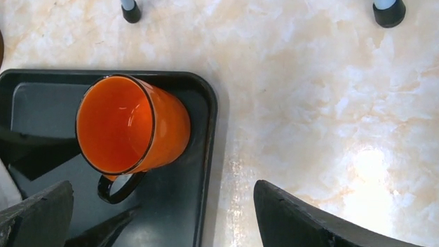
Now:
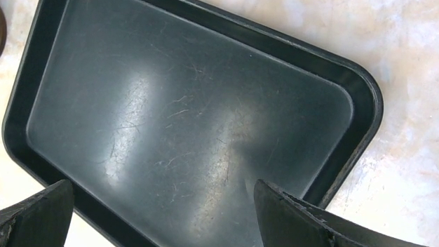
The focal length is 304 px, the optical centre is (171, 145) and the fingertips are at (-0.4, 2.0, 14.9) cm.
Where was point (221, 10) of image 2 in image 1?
[106, 71]
